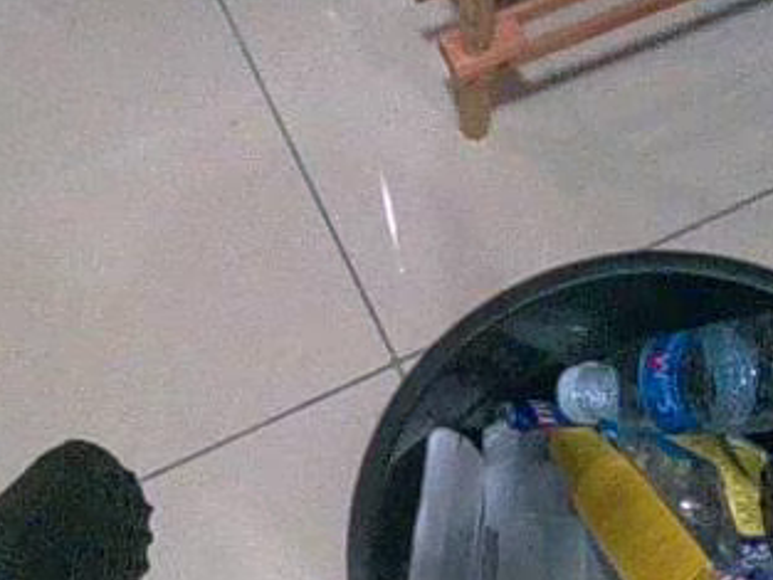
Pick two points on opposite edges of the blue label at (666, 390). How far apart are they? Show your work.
True size ≈ 4.2 cm
Edges: (661, 339), (670, 430)
Apparent size = √((670 − 661)² + (430 − 339)²) = 91 px
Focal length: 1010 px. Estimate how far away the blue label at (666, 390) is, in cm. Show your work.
Depth = focal length × true size ÷ apparent size = 1010 × 4.2 ÷ 91 = 46.6 cm
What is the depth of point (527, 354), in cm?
48.4
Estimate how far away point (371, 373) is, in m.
0.70
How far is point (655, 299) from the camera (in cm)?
47.2
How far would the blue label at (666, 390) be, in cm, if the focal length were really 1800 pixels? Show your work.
Depth = focal length × true size ÷ apparent size = 1800 × 4.2 ÷ 91 = 83.1 cm
